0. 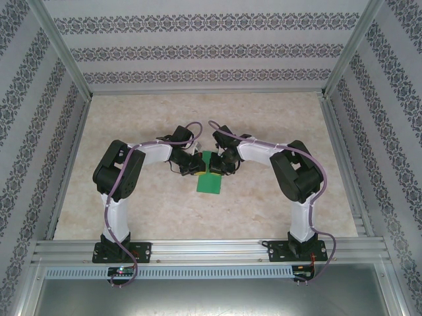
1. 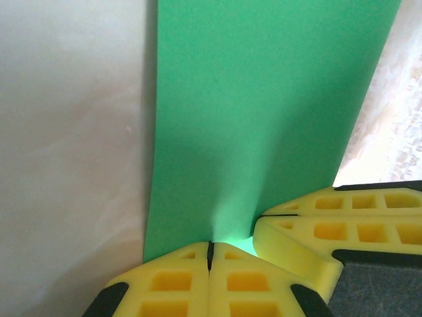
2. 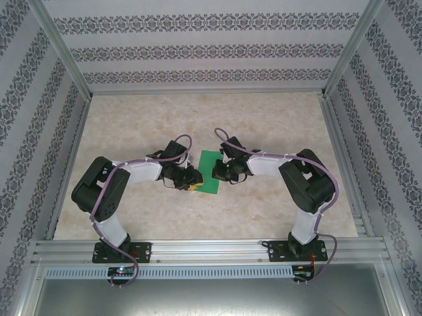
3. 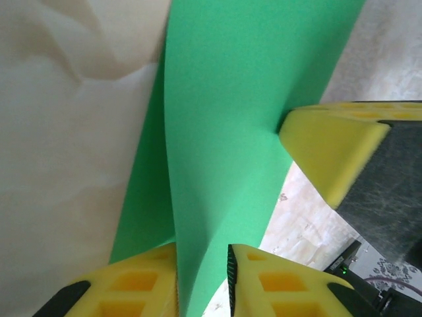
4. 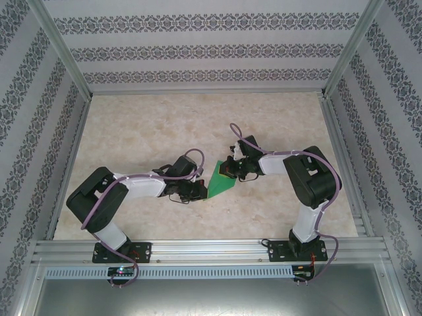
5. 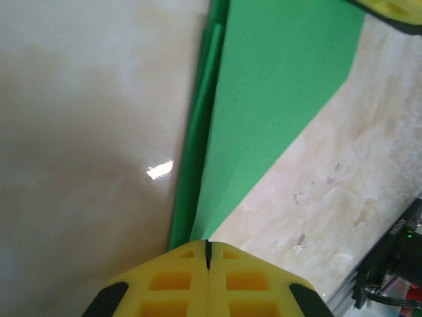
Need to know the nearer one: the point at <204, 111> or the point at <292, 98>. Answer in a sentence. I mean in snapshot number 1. Comparing how far the point at <204, 111> and the point at <292, 98> are from the camera, the nearer is the point at <204, 111>.
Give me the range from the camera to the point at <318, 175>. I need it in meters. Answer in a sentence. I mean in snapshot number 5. The image puts the point at <318, 175> at a depth of 0.155 m.
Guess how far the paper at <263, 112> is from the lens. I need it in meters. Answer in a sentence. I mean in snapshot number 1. The camera's distance to the paper at <263, 112> comes out to 0.079 m.
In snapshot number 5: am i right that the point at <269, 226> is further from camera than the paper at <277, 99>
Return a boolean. true
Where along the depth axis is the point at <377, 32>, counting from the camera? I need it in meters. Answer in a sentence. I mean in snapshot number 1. From where the picture was taken, the point at <377, 32> is about 0.101 m away.
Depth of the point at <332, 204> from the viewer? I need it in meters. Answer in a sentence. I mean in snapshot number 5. The camera sees the point at <332, 204> at a depth of 0.183 m.
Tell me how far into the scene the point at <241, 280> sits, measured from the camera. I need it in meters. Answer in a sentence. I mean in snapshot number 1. The distance from the camera to the point at <241, 280> is 0.073 m.
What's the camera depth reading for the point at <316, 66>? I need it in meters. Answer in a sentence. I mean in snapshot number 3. From the look of it, the point at <316, 66> is 0.115 m from the camera.
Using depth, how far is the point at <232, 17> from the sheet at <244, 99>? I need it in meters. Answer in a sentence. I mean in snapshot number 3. The vector from the point at <232, 17> to the sheet at <244, 99> has a length of 0.028 m.
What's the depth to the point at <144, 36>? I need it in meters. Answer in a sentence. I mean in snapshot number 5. The z-distance from the camera to the point at <144, 36> is 0.067 m.
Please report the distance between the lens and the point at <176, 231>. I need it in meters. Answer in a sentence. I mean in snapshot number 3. The distance between the lens and the point at <176, 231> is 0.094 m.
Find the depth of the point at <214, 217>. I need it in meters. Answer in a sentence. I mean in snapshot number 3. The point at <214, 217> is at a depth of 0.114 m.
